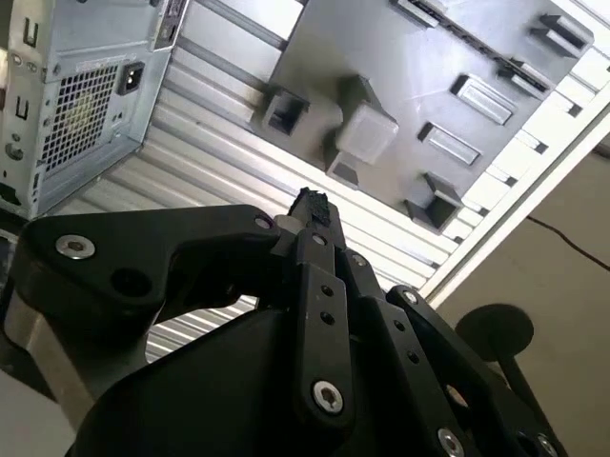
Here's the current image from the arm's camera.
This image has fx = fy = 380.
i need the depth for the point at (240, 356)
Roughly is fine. 71 millimetres.
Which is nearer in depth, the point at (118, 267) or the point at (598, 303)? The point at (118, 267).
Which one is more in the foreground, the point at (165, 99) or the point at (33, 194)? The point at (33, 194).
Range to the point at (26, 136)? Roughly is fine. 194 millimetres.
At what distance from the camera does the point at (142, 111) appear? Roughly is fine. 345 millimetres.
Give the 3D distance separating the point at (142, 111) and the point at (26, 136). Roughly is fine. 162 millimetres.
